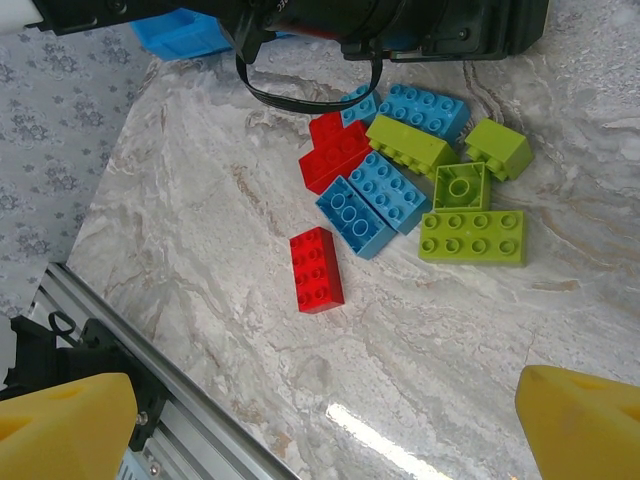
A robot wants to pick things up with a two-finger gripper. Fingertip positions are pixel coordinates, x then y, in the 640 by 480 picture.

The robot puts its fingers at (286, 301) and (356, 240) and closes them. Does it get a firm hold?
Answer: No

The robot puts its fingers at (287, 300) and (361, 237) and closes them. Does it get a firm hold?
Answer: No

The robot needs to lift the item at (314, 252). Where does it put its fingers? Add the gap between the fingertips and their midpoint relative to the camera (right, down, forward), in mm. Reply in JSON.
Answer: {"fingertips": [[308, 225], [335, 322]], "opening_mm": 89, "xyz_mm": [0, 25, 322]}

